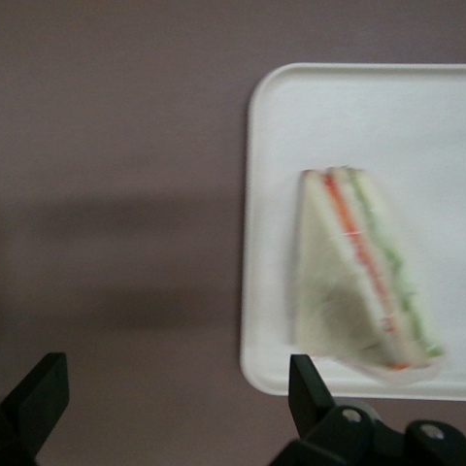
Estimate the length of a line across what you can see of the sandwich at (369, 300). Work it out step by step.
Physical size ≈ 15.6 cm
Edges: (369, 178), (369, 367)
Apparent size = 367 − 178 = 189 px
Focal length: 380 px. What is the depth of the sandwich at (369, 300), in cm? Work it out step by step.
Distance from the camera = focal length × physical size ÷ apparent size = 380 × 15.6 ÷ 189 = 31.4 cm
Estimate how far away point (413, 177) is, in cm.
28.6
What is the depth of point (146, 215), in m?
0.302
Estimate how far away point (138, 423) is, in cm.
34.8
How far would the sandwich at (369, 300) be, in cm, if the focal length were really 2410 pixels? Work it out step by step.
Distance from the camera = focal length × physical size ÷ apparent size = 2410 × 15.6 ÷ 189 = 198.9 cm
